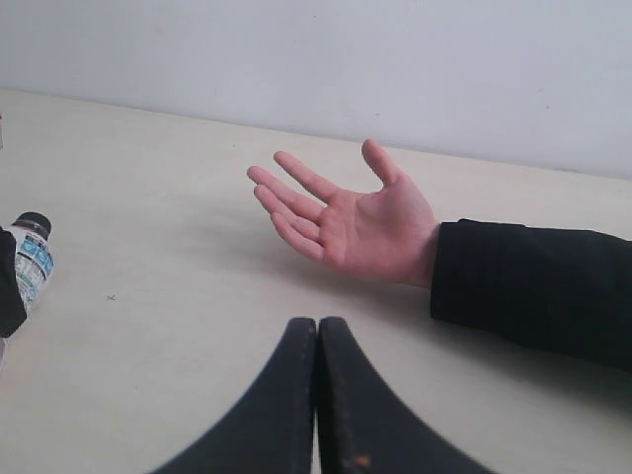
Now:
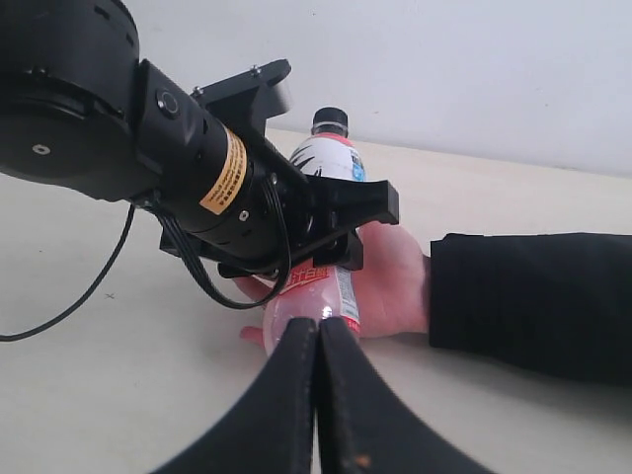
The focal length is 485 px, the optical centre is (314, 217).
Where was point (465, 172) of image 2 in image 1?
[466, 174]
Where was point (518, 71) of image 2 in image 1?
[520, 74]
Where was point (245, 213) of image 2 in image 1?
moved
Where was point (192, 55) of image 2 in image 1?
[194, 58]
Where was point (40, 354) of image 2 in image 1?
[44, 355]
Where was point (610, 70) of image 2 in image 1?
[611, 73]
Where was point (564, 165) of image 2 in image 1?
[565, 167]
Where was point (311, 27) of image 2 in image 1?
[313, 29]
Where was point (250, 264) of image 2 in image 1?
moved
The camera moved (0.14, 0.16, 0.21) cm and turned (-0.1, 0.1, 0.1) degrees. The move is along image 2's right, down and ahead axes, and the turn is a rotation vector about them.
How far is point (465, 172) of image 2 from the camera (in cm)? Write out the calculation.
Match in image 1: (466, 174)
Lens distortion: small
Corrected for the turn = (466, 174) rotated by (0.1, -0.1, -0.1) degrees = (465, 173)
Shift in y = 173 - 172 = 1 px, too small to triangulate
Estimated depth ~ 63.7 cm
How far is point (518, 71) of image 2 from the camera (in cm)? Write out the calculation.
Match in image 1: (520, 74)
Lens distortion: small
Corrected for the turn = (520, 74) rotated by (0.1, -0.1, -0.1) degrees = (519, 73)
Shift in y = 73 - 71 = 2 px, too small to triangulate
Estimated depth ~ 59.8 cm
